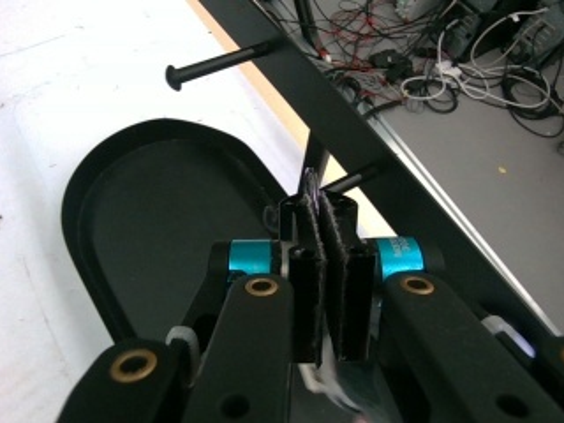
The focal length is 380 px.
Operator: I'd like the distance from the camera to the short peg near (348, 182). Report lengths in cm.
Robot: 12.0 cm
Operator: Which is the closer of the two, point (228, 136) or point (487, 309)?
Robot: Point (487, 309)
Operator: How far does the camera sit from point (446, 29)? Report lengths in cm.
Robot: 134.6 cm
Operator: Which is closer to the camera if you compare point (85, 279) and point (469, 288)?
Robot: Point (469, 288)
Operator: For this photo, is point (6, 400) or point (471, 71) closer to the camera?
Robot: Point (6, 400)
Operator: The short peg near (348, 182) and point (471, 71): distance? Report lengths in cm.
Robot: 148.9 cm
